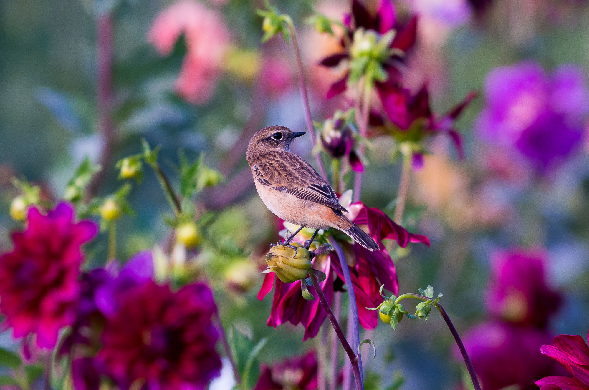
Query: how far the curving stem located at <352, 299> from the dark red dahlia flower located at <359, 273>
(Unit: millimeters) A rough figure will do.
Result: Straight-line distance, the curving stem located at <352, 299> to the dark red dahlia flower located at <359, 273>: 75 mm.
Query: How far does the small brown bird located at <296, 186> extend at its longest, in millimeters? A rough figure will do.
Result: Along its longest axis, the small brown bird located at <296, 186> measures 110 mm.
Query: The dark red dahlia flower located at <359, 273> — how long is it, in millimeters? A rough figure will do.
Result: Measured along its longest side, the dark red dahlia flower located at <359, 273> is about 122 mm.
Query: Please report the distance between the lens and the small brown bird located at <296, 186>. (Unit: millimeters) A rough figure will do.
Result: The distance between the lens and the small brown bird located at <296, 186> is 547 mm.
